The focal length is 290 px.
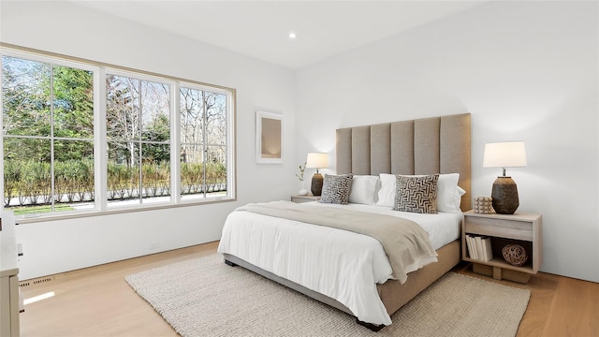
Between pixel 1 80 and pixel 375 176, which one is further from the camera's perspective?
pixel 375 176

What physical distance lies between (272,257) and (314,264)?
19.8 inches

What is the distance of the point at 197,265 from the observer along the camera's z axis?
10.6 ft

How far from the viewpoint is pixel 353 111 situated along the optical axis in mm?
4547

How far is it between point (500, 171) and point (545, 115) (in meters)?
0.67

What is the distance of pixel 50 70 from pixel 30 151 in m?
0.87

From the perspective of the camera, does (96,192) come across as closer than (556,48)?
No

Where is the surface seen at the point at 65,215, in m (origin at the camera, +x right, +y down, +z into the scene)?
(-2.46, 0.50, 3.11)

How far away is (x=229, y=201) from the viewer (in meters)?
4.50

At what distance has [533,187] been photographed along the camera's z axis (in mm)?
2988

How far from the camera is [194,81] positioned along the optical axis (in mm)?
4094

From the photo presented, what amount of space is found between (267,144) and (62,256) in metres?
3.01

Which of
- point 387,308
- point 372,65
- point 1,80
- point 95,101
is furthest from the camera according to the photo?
point 372,65

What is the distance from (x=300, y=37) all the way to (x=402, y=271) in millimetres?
3318

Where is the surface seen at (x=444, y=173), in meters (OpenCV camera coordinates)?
(1.71, 0.06, 3.49)

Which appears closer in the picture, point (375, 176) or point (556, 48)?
point (556, 48)

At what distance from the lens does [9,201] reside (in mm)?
2885

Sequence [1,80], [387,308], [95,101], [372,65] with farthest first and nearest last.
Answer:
[372,65], [95,101], [1,80], [387,308]

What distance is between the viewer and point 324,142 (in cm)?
497

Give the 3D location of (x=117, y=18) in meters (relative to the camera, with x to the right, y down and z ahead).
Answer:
(-2.11, -1.75, 3.42)

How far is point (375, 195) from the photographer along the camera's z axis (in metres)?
3.90

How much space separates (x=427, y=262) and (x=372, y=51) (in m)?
3.15

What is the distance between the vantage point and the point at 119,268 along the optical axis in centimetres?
321
